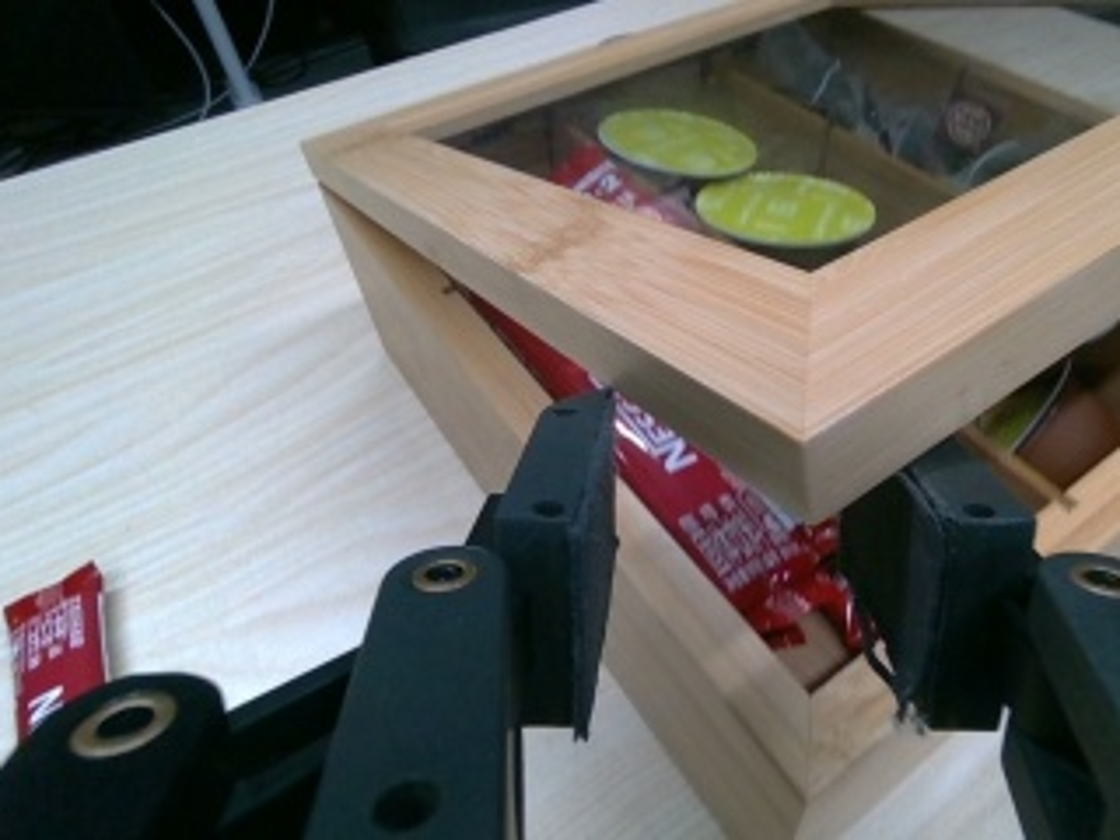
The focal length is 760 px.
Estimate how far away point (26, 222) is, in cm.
37.0
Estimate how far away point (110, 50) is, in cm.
145.7
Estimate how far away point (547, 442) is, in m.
0.089
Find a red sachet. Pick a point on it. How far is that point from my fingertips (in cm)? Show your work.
Where the fingertips would meet: at (733, 470), depth ≈ 11.4 cm
Red sachet: at (57, 649), depth ≈ 20.5 cm
Ahead = object depth - fingertip depth = 20.5 - 11.4 = 9.1 cm
Right of the fingertips ≈ -17.6 cm
Down from the fingertips ≈ 5.5 cm
Total distance = √(ahead² + right² + down²) = √(9.1² + (-17.6)² + 5.5²) = 20.6 cm
